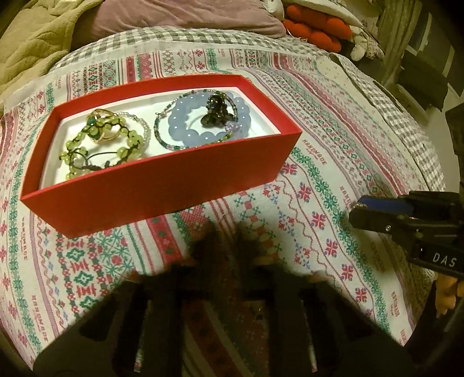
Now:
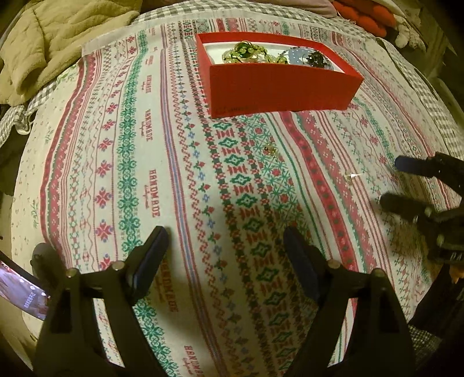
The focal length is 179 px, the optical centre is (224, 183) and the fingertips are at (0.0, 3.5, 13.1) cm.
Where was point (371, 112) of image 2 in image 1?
[318, 171]
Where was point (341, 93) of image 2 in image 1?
[264, 160]
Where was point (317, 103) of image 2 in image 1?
[220, 186]
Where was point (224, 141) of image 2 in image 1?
[79, 275]
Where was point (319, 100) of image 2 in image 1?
[223, 182]
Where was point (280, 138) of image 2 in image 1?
[146, 270]
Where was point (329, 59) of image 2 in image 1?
[250, 103]
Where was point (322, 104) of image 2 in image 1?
[228, 185]
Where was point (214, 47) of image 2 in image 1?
[80, 121]
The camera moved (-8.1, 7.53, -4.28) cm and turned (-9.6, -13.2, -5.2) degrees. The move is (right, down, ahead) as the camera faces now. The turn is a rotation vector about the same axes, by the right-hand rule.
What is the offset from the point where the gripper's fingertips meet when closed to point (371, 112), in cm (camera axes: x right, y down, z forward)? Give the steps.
Match in image 1: (318, 171)
Lens distortion: too large to triangulate
Depth by eye ~ 18.1 cm
Right of the camera ~ 21.5 cm
Down from the camera ~ -10.3 cm
From the fingertips = (right, down, depth) - fingertips = (21.5, -10.3, 18.1) - (0.0, 3.5, 13.1) = (21.5, -13.8, 5.0) cm
Is that point where the fingertips would close? no
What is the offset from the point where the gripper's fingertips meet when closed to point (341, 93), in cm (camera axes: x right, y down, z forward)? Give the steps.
Match in image 1: (264, 160)
Lens distortion: too large to triangulate
Depth by eye ~ 15.3 cm
Right of the camera ~ 13.4 cm
Down from the camera ~ -10.3 cm
From the fingertips = (right, down, depth) - fingertips = (13.4, -10.3, 15.3) - (0.0, 3.5, 13.1) = (13.4, -13.8, 2.2) cm
Is that point where the fingertips would close? no
